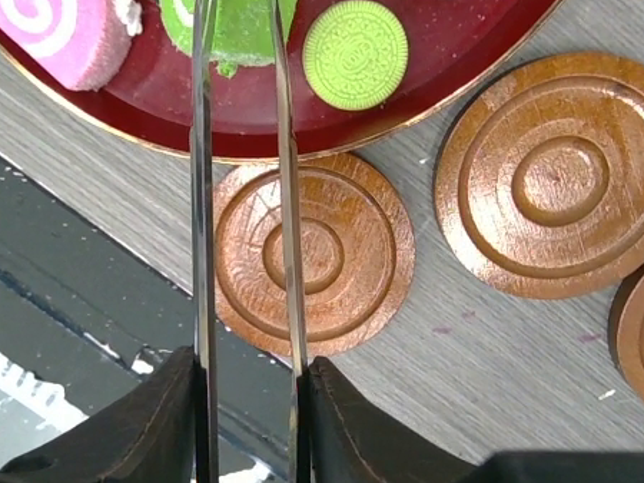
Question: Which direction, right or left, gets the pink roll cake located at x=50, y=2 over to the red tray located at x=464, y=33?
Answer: right

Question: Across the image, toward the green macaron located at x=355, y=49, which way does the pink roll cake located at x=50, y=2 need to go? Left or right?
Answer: right

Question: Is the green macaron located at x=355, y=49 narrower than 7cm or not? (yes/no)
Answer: yes

